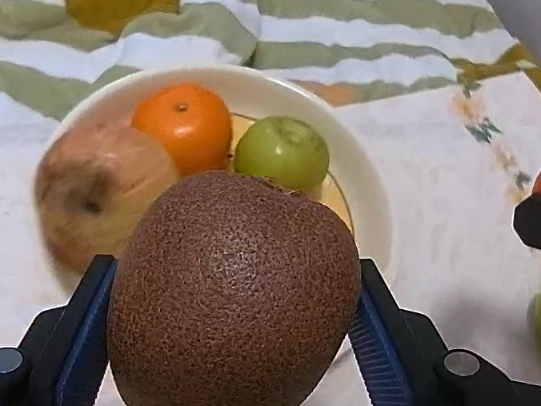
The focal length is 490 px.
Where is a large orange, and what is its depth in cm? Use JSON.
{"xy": [187, 118], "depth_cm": 26.4}
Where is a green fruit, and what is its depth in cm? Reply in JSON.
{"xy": [285, 151], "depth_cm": 25.7}
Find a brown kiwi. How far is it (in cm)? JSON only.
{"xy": [236, 281], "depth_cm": 8.9}
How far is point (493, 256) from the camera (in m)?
0.294
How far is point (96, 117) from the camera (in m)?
0.281
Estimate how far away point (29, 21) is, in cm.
61.1
